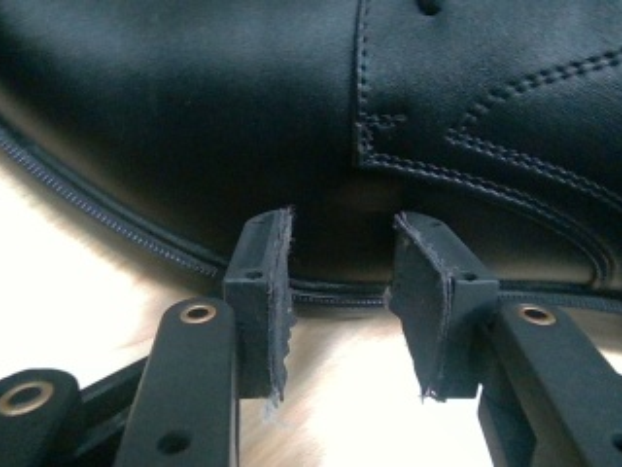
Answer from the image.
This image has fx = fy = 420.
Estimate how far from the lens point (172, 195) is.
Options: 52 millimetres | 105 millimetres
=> 105 millimetres
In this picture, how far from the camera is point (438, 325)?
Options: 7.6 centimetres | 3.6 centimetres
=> 7.6 centimetres
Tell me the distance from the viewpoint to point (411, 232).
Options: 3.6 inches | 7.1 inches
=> 3.6 inches
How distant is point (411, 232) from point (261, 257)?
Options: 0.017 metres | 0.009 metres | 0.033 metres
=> 0.033 metres
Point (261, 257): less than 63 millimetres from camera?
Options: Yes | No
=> No
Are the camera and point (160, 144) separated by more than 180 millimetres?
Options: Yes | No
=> No
